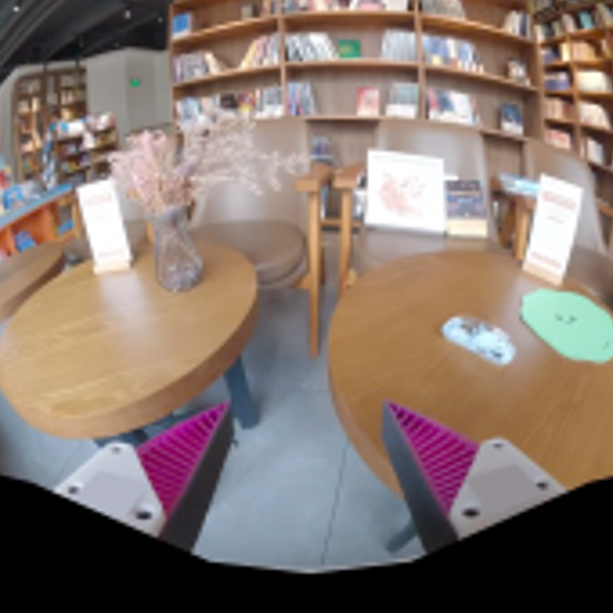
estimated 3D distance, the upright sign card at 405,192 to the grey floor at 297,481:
39.3in
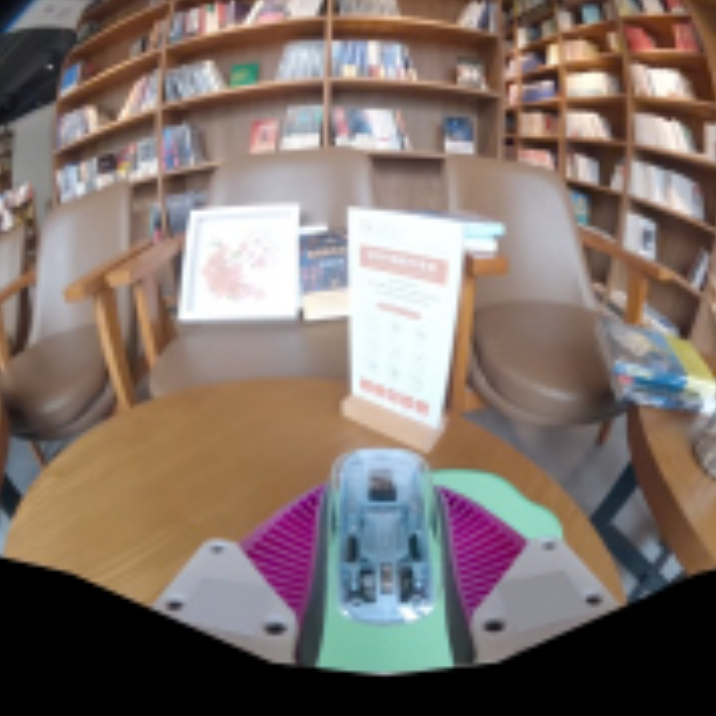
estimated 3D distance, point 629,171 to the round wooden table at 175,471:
101.1in
